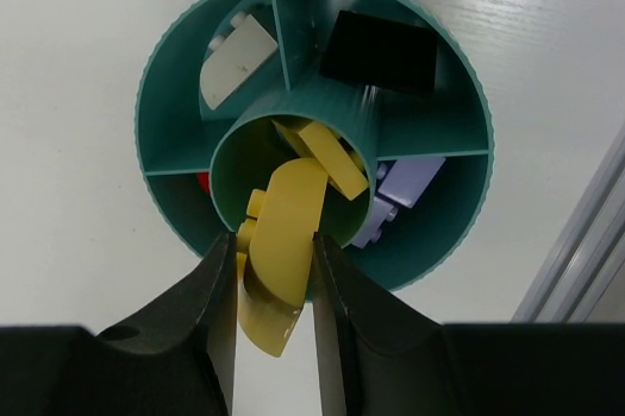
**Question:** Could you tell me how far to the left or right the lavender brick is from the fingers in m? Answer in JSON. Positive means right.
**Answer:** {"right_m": 0.059}

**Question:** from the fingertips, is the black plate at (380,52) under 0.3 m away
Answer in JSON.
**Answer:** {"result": true}

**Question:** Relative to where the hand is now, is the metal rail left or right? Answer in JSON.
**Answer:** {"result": "right"}

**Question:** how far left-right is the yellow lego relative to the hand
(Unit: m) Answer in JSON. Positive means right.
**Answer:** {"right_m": 0.002}

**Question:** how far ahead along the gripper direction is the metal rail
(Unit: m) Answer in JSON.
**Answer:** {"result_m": 0.083}

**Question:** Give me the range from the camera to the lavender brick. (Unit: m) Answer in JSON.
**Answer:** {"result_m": 0.225}

